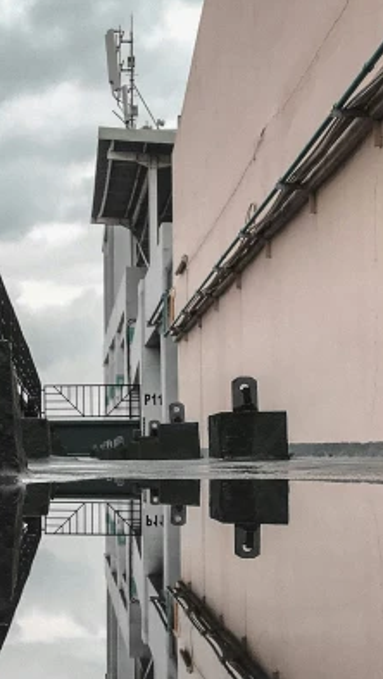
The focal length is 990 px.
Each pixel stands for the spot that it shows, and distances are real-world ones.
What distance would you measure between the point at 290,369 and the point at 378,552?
26.4 ft

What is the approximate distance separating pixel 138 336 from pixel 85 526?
2445 cm

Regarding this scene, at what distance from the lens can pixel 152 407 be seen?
25.4m

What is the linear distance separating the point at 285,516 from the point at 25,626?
1.48 metres

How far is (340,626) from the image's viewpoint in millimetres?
1030

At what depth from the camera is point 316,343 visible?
8.47 metres

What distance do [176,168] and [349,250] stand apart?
12.8m

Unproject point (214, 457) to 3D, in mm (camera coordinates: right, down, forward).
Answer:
(216, 1115, 9278)

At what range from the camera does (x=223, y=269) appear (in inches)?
506

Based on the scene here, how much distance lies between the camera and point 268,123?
34.5 feet

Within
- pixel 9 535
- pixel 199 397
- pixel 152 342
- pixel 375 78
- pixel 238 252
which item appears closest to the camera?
pixel 9 535

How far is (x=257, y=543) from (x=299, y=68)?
777 centimetres

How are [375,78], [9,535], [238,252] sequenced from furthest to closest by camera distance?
[238,252] > [375,78] > [9,535]

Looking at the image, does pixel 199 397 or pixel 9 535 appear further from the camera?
pixel 199 397

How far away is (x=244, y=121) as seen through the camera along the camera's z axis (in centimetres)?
1207

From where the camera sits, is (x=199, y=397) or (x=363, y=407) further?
(x=199, y=397)

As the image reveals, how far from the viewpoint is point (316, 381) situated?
331 inches

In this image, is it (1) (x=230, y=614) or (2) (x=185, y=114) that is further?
(2) (x=185, y=114)

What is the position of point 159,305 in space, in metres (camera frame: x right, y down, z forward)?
(-0.72, -0.74, 21.98)

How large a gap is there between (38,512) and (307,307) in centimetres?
649

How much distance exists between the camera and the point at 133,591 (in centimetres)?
154

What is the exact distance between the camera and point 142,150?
2395cm

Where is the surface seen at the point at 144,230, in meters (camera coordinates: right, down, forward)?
(-1.39, -3.15, 28.73)
